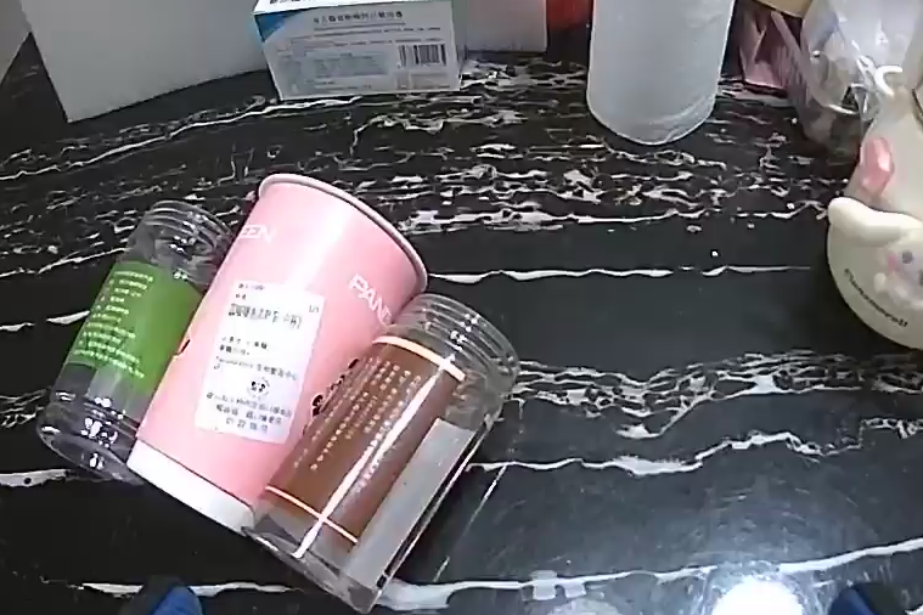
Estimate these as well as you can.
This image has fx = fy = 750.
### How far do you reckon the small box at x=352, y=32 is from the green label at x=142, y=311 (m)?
0.212 m

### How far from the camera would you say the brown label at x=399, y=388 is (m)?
0.279 m

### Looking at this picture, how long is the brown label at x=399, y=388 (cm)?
7.7 cm

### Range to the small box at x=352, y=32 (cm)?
40.7 cm

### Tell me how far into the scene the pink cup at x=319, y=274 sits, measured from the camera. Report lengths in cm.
29.1 cm

